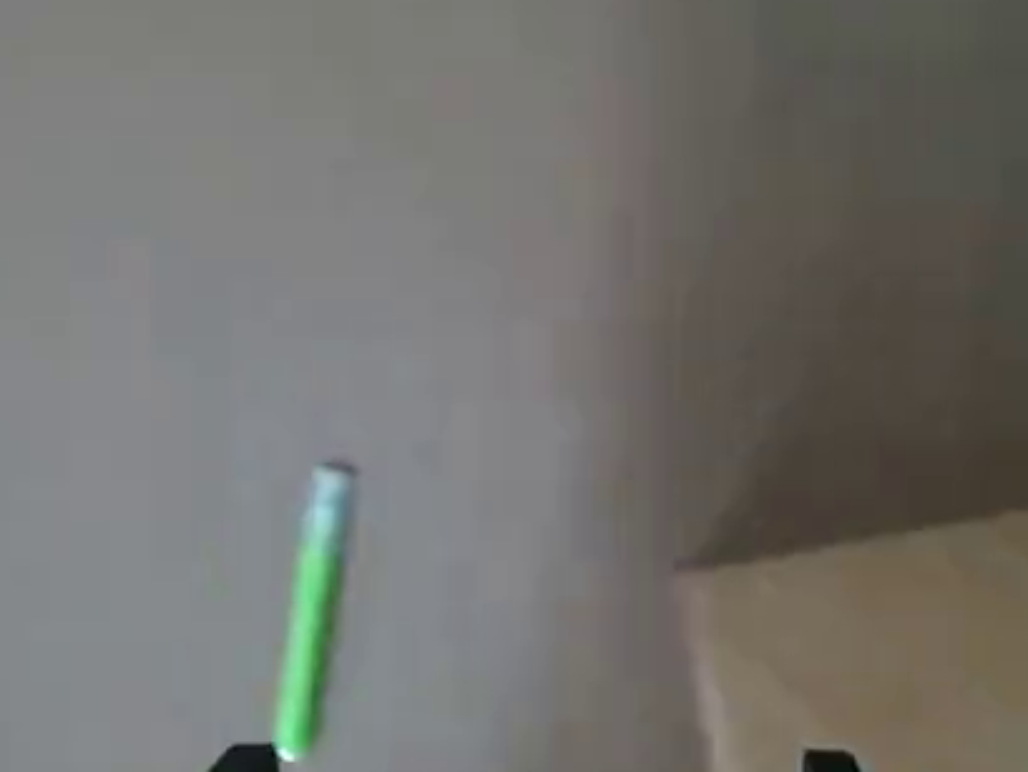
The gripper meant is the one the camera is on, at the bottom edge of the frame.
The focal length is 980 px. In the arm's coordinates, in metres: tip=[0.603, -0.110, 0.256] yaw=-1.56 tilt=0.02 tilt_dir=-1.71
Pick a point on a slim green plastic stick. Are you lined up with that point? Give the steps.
Slim green plastic stick: at (317, 579)
Going straight down, the gripper lands at: (573, 496)
Offset right in the picture ≈ -0.108 m
Offset up in the picture ≈ -0.035 m
Picture right, in the arm's axes = (cos(yaw), sin(yaw)) = (cos(-1.56), sin(-1.56)) = (0.011, -1.000)
Picture up, in the arm's axes = (-sin(yaw), cos(yaw)) = (1.000, 0.011)
Move = offset right × picture right + offset up × picture up = -0.108 × (0.011, -1.000) + (-0.035) × (1.000, 0.011) = (-0.036, 0.108) m
Goal = tip + move = (0.603, -0.110) + (-0.036, 0.108) = (0.567, -0.002) m
Distance to move = √((-0.036)² + 0.108²) = 0.114 m
Lined up (within 0.02 m)? 0.114 ≥ 0.02, so no
